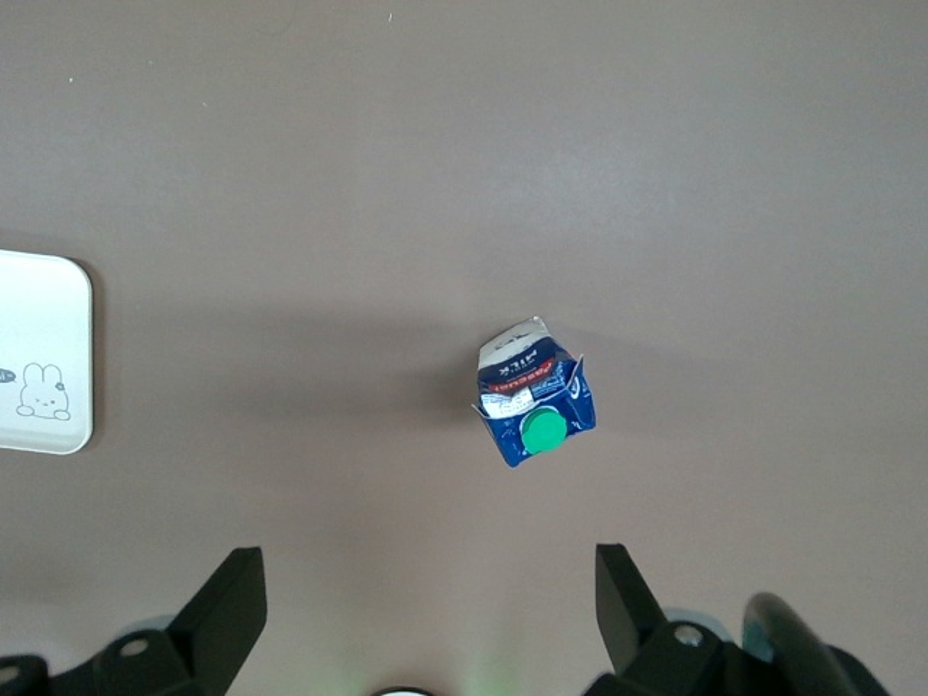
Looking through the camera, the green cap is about 15.7 in away.
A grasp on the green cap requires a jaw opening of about 1.3 in.
